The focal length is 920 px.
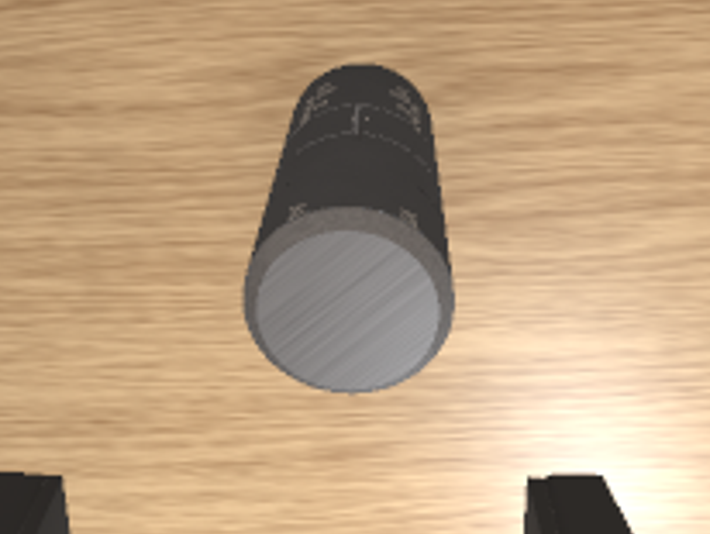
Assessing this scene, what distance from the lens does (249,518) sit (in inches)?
17.32

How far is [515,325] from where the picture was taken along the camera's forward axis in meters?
0.386

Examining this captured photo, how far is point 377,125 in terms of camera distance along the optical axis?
0.896ft

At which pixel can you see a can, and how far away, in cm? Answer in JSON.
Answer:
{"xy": [353, 239], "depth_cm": 21.9}

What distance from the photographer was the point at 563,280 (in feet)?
1.232

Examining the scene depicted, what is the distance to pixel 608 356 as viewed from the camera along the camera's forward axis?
0.392 metres

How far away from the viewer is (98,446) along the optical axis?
1.389 ft

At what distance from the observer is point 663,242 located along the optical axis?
1.200 ft
